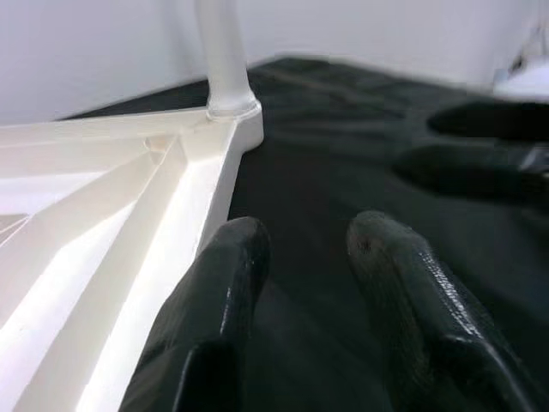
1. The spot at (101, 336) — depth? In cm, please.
Around 16.0 cm.
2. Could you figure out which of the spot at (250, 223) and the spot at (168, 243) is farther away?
The spot at (168, 243) sits farther back.
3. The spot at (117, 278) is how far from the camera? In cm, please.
That's 18.3 cm.
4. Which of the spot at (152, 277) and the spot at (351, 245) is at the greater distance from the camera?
My answer is the spot at (152, 277).
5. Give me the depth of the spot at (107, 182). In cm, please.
That's 26.1 cm.
